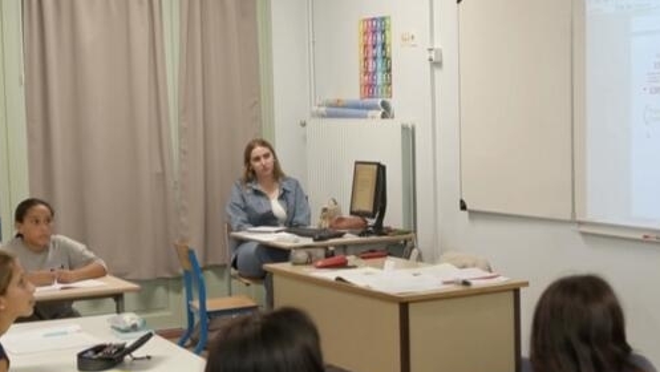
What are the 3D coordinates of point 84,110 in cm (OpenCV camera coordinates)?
(-156, -48, 796)

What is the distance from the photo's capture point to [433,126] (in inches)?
285

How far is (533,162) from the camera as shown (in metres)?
6.38

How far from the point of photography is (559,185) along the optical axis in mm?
6203

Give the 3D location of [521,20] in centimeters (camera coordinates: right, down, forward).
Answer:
(98, -85, 639)

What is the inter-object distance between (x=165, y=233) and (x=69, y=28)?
1.44 metres

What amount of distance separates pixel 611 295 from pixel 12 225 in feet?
19.2

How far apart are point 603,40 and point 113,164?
3.50 m

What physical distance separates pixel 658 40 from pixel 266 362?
3946mm

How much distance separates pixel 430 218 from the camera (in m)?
7.33

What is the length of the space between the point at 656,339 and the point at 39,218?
116 inches

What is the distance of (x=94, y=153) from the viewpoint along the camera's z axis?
797 cm

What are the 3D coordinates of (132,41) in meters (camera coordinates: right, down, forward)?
(-1.27, -0.93, 8.07)

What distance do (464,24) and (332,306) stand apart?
6.79 ft

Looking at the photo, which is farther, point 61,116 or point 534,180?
point 61,116

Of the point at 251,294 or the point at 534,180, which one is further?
the point at 251,294

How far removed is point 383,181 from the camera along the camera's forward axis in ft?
23.7

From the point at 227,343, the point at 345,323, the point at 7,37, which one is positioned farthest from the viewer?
the point at 7,37

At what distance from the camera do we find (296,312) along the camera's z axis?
2.20 meters

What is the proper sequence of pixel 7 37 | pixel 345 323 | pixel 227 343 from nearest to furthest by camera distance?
pixel 227 343 → pixel 345 323 → pixel 7 37

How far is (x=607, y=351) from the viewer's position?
250 cm

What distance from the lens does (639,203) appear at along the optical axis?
5707 mm
